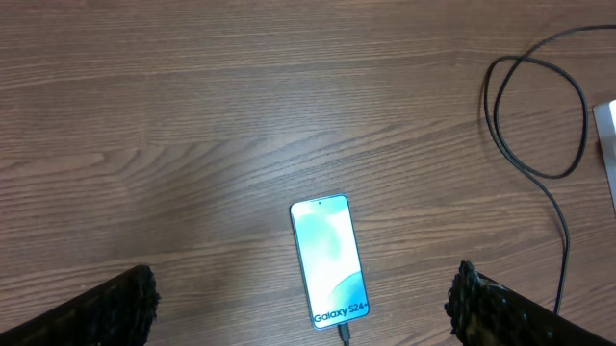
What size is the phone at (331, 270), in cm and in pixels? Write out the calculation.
Physical size ≈ 15.7 cm
Edges: (317, 199), (342, 322)
Apparent size = √((342 - 317)² + (322 - 199)²) = 126 px
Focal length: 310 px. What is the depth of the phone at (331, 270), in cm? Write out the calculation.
Depth = focal length · physical size / apparent size = 310 · 15.7 / 126 = 38.6 cm
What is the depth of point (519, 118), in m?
0.478
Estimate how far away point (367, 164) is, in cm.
42.1
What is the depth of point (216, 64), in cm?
39.1
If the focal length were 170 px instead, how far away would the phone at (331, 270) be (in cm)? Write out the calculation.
Depth = focal length · physical size / apparent size = 170 · 15.7 / 126 = 21.2 cm
